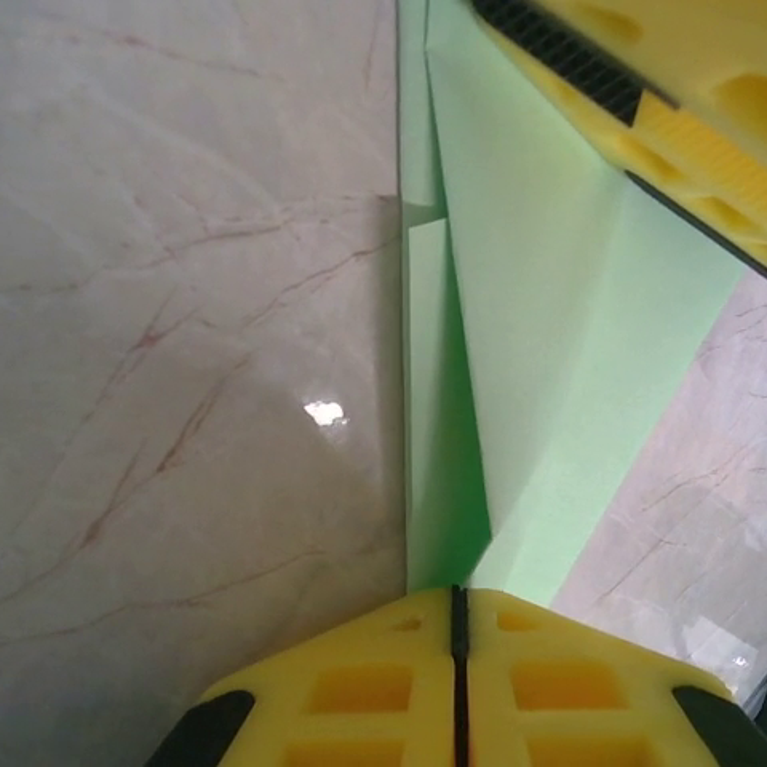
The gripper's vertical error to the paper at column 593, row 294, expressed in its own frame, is 42 millimetres up.
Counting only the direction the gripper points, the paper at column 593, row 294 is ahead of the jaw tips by 27 millimetres.
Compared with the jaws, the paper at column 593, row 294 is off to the right.
